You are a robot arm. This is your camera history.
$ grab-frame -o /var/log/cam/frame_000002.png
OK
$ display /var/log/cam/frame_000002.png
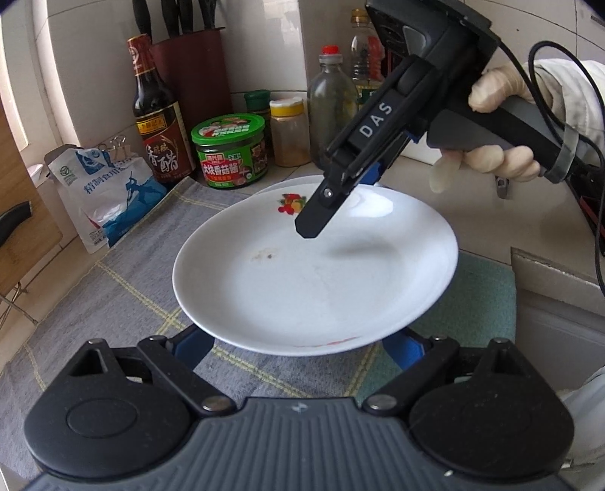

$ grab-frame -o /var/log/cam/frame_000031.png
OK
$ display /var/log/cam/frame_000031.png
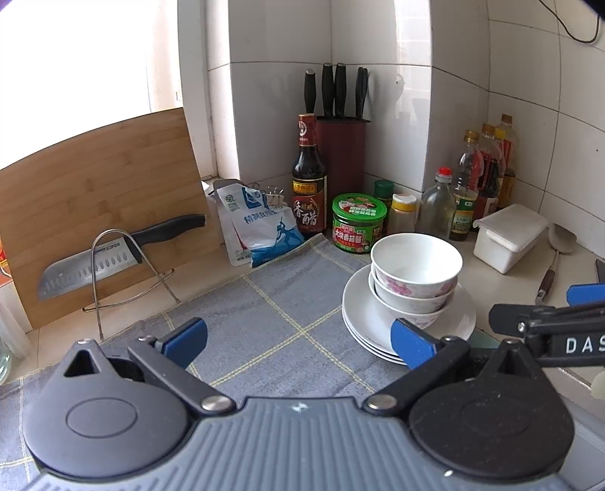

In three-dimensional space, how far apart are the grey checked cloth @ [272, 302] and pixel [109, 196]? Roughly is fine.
Roughly 30 centimetres.
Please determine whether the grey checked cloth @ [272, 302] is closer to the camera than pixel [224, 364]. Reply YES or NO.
NO
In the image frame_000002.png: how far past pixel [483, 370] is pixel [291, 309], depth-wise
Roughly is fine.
9 centimetres, approximately.
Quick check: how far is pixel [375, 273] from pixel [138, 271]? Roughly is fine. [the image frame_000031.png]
I'd say 33 centimetres.
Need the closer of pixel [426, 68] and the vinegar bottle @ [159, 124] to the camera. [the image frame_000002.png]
Pixel [426, 68].
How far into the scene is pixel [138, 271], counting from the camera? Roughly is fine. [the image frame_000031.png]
It's 37 centimetres away.
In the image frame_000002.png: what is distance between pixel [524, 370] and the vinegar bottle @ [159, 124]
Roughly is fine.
roughly 42 centimetres
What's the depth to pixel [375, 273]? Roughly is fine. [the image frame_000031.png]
Roughly 30 centimetres.
